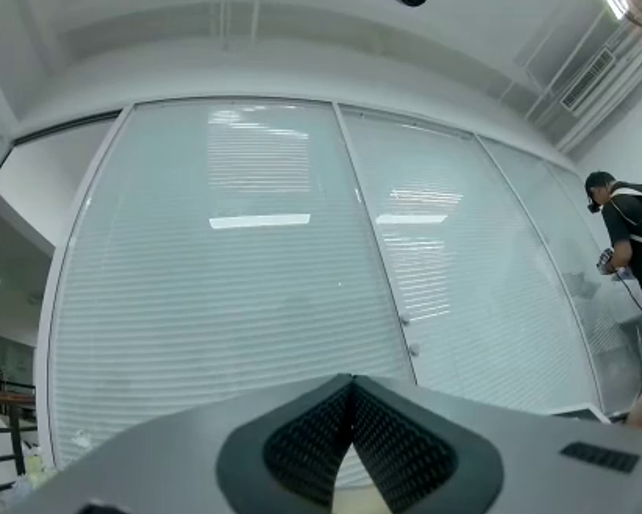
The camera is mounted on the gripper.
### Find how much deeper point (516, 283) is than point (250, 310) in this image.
23.0cm

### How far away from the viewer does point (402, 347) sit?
65.0cm

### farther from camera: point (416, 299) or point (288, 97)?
Point (288, 97)

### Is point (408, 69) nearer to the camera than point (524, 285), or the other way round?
Point (524, 285)

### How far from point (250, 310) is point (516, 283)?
111.2cm

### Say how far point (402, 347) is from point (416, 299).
17.7cm

